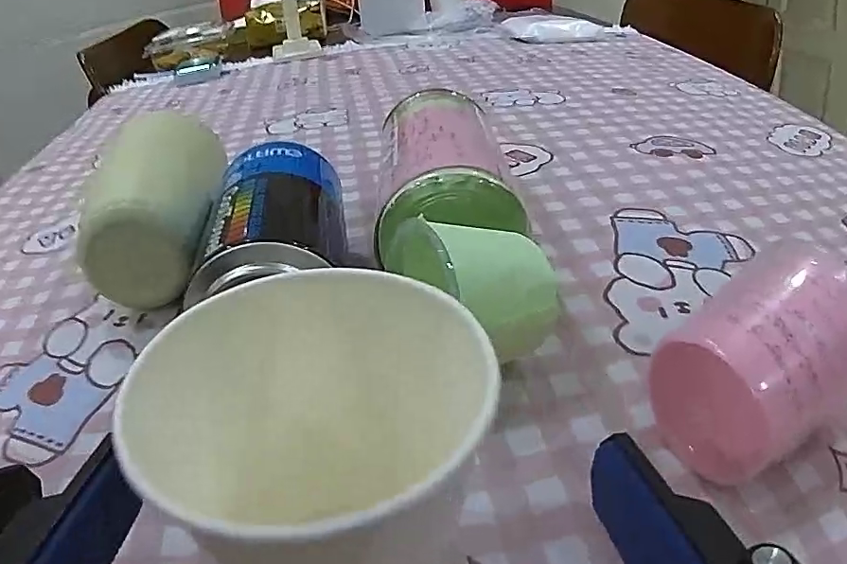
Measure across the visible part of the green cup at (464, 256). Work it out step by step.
True size ≈ 6.3 cm
Edge pixels: (417, 217), (550, 329)
Size in pixels = √((550 - 417)² + (329 - 217)²) = 174 px
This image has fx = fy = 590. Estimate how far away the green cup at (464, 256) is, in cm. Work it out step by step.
Distance from the camera = focal length × true size / size in pixels = 590 × 6.3 / 174 = 21.4 cm
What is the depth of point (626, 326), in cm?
23.7
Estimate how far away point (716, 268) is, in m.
0.263
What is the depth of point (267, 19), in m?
0.887
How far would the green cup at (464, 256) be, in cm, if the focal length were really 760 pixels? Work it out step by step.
Distance from the camera = focal length × true size / size in pixels = 760 × 6.3 / 174 = 27.5 cm
